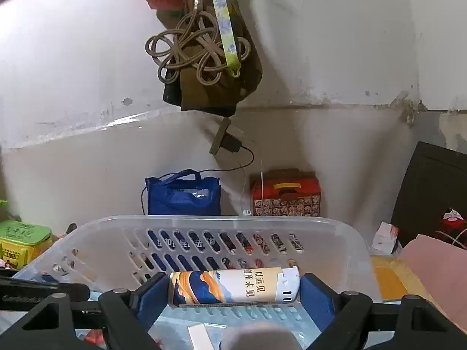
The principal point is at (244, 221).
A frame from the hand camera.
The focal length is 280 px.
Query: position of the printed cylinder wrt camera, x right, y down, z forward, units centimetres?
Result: (-0.1, 3.3, 12.3)
